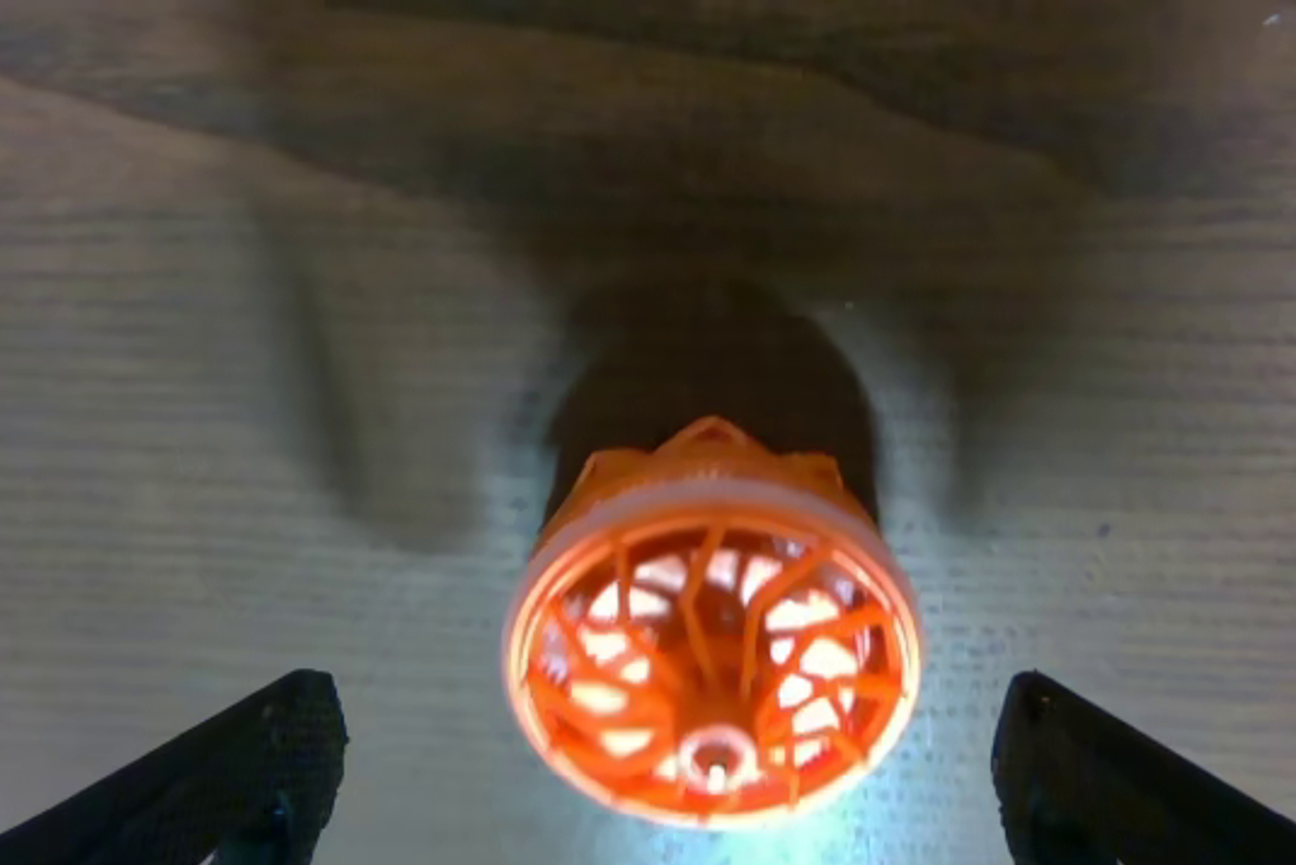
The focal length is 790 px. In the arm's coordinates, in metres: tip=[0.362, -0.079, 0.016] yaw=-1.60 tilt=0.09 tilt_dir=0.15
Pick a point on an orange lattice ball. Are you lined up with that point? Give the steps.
Orange lattice ball: pixel (713, 621)
Going straight down, the gripper lands at: (647, 716)
Offset right in the picture ~ 0.007 m
Offset up in the picture ~ 0.015 m
Picture right, in the arm's axes = (cos(yaw), sin(yaw)) = (cos(-1.60), sin(-1.60)) = (-0.029, -1.000)
Picture up, in the arm's axes = (-sin(yaw), cos(yaw)) = (1.000, -0.029)
Move = offset right * picture right + offset up * picture up = 0.007 * (-0.029, -1.000) + 0.015 * (1.000, -0.029) = (0.015, -0.007) m
New position = tip + move = (0.362, -0.079) + (0.015, -0.007) = (0.377, -0.086) m
Length of the move = sqrt(0.015**2 + (-0.007)**2) = 0.017 m
Lined up (within 0.02 m)? 0.017 < 0.02, so yes
